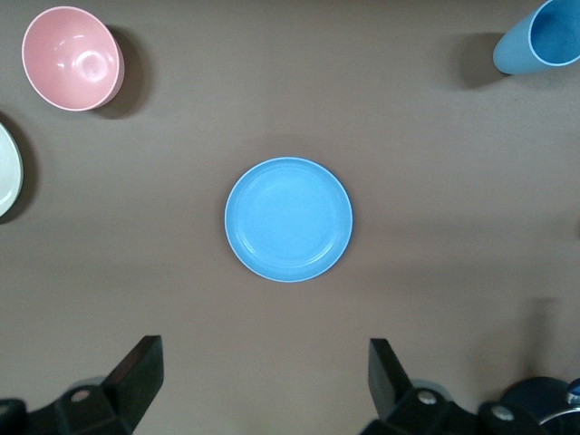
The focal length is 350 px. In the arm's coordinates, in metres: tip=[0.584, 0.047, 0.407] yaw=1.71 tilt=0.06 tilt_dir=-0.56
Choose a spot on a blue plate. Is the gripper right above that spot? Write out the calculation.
Blue plate: at (288, 212)
Where the gripper would land: (293, 215)
Gap right in the picture ≈ -0.008 m
Gap up in the picture ≈ 0.004 m
Picture right, in the arm's axes = (cos(yaw), sin(yaw)) = (cos(1.71), sin(1.71)) = (-0.139, 0.990)
Picture up, in the arm's axes = (-sin(yaw), cos(yaw)) = (-0.990, -0.139)
Move = gap right × picture right + gap up × picture up = -0.008 × (-0.139, 0.990) + 0.004 × (-0.990, -0.139) = (-0.003, -0.008) m
Target = tip + move = (0.584, 0.047) + (-0.003, -0.008) = (0.581, 0.039) m
Length of the move = √((-0.003)² + (-0.008)²) = 0.009 m
Lined up (within 0.02 m)? 0.009 < 0.02, so yes
